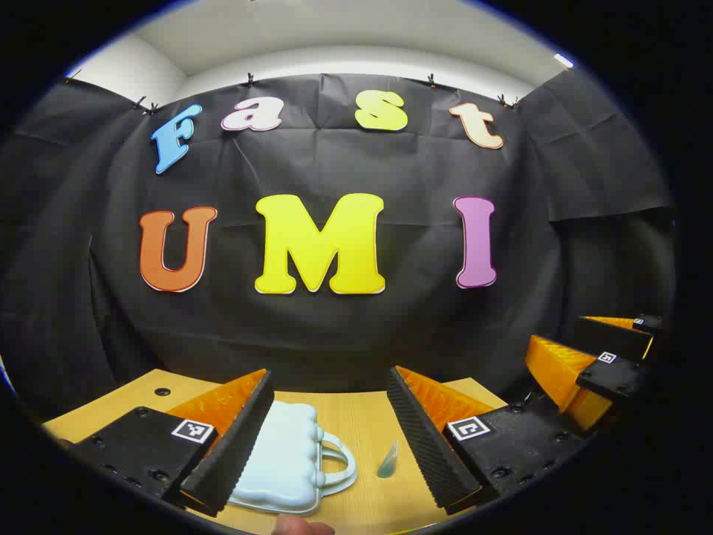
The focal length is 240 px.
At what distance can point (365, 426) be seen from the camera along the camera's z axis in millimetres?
441

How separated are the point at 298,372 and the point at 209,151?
85.5 centimetres

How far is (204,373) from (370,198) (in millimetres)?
780

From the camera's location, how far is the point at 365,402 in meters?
0.553

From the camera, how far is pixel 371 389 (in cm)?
61.3

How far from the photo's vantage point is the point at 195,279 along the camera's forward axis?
56.0cm

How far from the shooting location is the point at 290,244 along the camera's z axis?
59.5cm

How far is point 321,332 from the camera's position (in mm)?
592

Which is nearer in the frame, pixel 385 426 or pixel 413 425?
pixel 413 425

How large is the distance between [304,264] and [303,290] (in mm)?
77

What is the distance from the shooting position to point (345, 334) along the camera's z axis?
60.0cm

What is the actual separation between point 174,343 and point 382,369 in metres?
0.646

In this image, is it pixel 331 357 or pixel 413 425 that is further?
pixel 331 357

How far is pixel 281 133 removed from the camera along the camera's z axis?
617 millimetres

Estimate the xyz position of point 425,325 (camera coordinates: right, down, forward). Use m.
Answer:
(0.199, 0.185, 0.628)

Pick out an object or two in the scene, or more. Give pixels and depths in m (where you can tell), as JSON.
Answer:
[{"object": "pale blue suitcase", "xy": [286, 457]}, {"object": "wooden table", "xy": [366, 431], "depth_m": 0.420}, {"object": "small clear teal tube", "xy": [388, 461]}]

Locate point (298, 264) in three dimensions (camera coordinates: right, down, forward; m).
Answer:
(-0.150, -0.010, 0.595)
